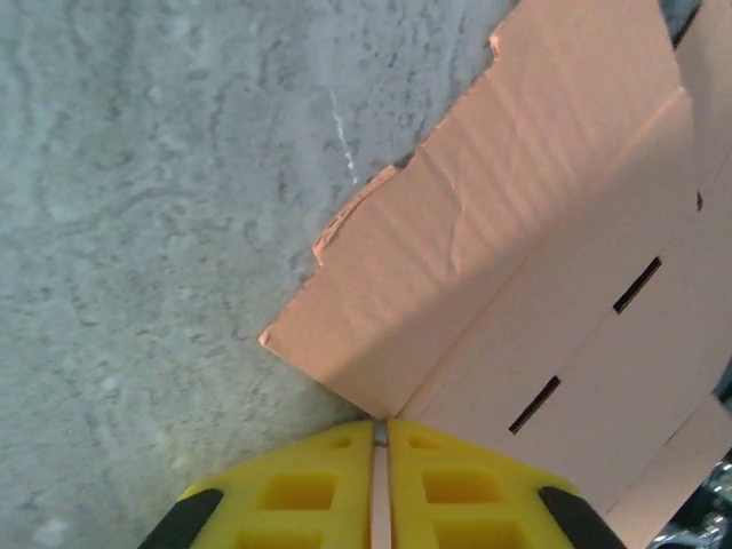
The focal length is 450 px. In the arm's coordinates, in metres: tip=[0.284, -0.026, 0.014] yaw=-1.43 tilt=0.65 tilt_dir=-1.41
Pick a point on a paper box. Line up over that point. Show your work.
Paper box: at (504, 263)
Going straight down, the gripper lands at: (372, 438)
Error right in the picture ~ 0.034 m
Error up in the picture ~ 0.032 m
Picture right, in the arm's axes = (cos(yaw), sin(yaw)) = (cos(-1.43), sin(-1.43)) = (0.140, -0.990)
Picture up, in the arm's axes = (-sin(yaw), cos(yaw)) = (0.990, 0.140)
Move = error right * picture right + error up * picture up = 0.034 * (0.140, -0.990) + 0.032 * (0.990, 0.140) = (0.036, -0.029) m
New position = tip + move = (0.284, -0.026) + (0.036, -0.029) = (0.320, -0.055) m
Distance to move = sqrt(0.036**2 + (-0.029)**2) = 0.046 m
Lined up before moving (within 0.02 m)? 0.046 >= 0.02, so no
